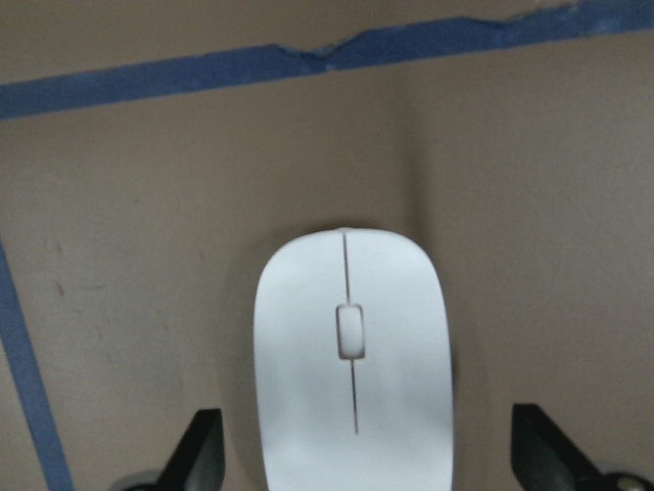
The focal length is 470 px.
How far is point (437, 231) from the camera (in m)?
0.15
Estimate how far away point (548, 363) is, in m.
0.16
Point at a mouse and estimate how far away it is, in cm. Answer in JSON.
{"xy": [353, 362], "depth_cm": 13.5}
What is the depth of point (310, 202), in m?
0.15
